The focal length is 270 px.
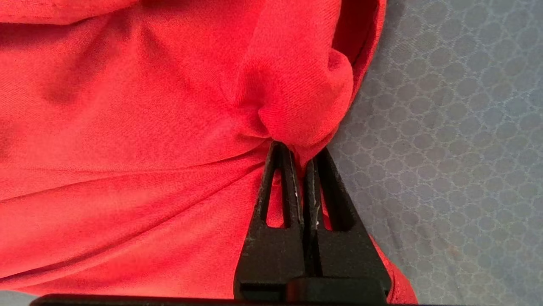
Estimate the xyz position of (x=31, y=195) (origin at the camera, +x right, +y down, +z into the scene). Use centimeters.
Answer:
(-12.9, 2.2, 14.5)

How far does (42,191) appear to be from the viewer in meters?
0.14

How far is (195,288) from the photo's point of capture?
0.15 m

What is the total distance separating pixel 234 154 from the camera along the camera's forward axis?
4.92 inches

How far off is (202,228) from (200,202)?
13 millimetres

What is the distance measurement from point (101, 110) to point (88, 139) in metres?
0.02

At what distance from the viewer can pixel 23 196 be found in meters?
0.14

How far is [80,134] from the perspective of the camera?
126mm

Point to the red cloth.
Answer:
(297,98)

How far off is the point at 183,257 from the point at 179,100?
0.08 m

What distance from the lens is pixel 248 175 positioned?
13.1 centimetres

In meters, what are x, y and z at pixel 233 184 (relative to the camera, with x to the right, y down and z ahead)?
(-0.019, 0.014, 0.132)

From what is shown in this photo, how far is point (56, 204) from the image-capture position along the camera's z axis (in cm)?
14.4

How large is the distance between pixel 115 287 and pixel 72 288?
0.03 metres

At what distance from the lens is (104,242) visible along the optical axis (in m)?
0.15
